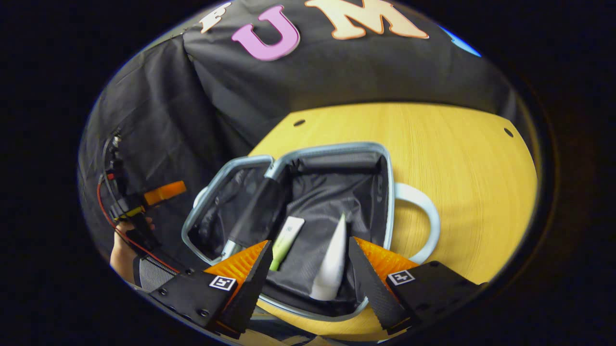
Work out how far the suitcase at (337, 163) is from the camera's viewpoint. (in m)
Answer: Somewhere near 0.287 meters.
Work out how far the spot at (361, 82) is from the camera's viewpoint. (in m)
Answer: Somewhere near 0.426 meters.
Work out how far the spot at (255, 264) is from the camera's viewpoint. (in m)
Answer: Somewhere near 0.087 meters.
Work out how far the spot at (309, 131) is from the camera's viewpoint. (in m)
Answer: Somewhere near 0.511 meters.
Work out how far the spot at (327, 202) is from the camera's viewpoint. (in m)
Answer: Somewhere near 0.273 meters.
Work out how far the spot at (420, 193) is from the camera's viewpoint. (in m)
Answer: Somewhere near 0.179 meters.
